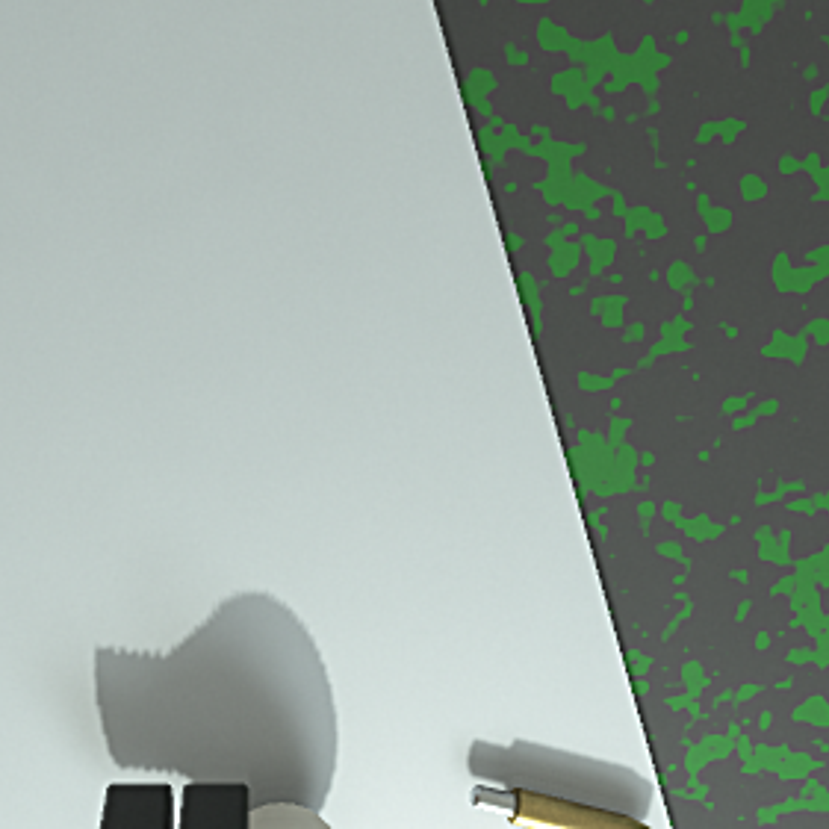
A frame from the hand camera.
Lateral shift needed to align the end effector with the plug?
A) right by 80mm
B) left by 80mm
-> A)
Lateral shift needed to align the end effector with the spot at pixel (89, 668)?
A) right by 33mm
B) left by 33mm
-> B)
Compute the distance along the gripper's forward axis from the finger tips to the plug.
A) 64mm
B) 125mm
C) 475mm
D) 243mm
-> B)
